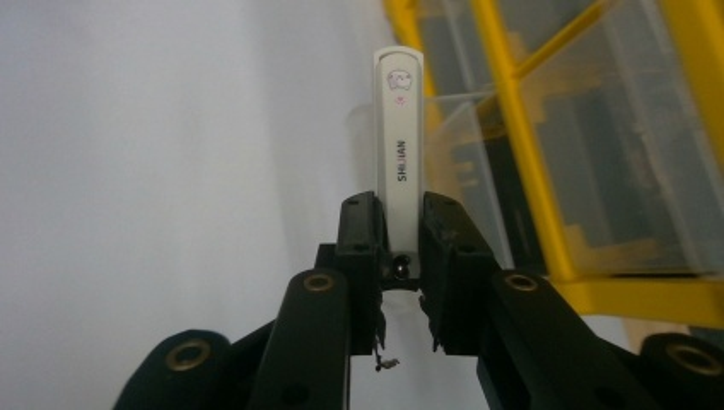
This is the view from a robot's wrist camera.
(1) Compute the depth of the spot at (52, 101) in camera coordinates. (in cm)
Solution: about 27 centimetres
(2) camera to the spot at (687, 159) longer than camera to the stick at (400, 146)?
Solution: yes
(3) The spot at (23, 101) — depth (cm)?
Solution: about 27 centimetres
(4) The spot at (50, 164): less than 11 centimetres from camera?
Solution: no
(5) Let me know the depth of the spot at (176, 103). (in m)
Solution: about 0.29 metres
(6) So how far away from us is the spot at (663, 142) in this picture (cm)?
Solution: about 15 centimetres
